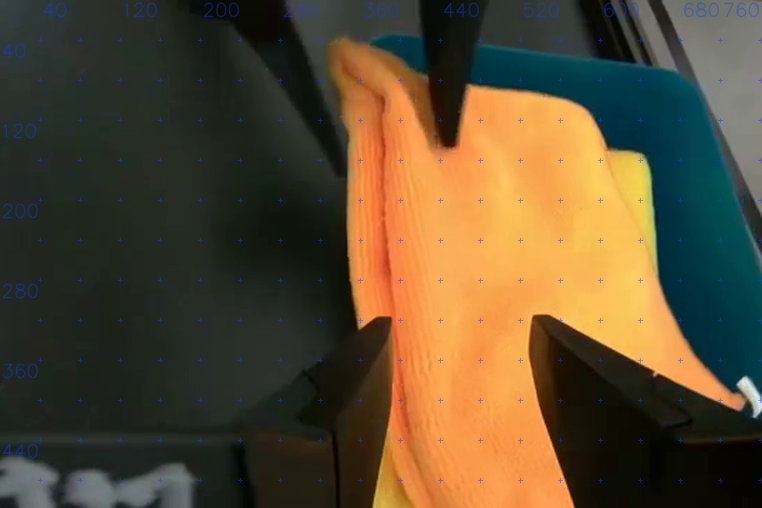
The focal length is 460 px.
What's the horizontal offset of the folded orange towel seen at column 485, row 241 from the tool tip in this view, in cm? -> right by 1.5
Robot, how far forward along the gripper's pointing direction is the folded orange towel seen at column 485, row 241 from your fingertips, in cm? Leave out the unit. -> 6.7
